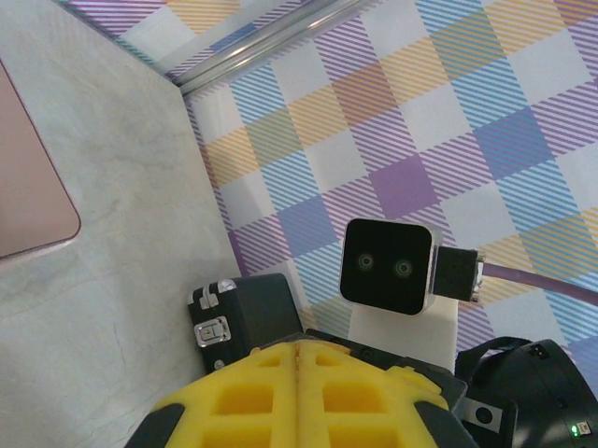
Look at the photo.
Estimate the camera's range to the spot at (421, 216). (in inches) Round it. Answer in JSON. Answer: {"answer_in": 24}
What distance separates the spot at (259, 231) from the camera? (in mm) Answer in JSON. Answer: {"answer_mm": 676}
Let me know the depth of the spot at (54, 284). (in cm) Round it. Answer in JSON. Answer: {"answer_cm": 29}
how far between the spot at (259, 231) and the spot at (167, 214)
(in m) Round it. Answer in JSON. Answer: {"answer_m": 0.23}
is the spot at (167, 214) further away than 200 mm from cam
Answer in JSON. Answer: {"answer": true}
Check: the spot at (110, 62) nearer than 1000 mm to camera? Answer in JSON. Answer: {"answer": true}
